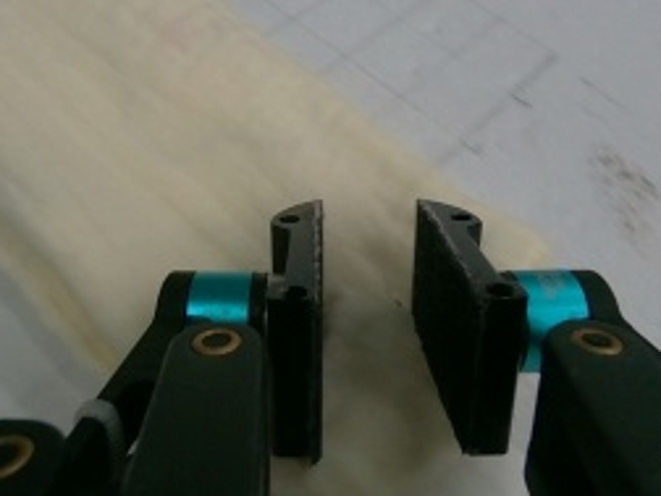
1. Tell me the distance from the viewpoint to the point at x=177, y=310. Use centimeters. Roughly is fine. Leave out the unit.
8
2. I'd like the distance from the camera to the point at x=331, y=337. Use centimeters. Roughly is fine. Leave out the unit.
10
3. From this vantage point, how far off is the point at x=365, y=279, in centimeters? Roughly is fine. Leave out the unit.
10
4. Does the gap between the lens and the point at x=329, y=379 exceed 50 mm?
yes
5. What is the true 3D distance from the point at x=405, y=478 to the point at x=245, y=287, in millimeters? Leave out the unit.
48
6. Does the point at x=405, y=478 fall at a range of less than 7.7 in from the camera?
yes
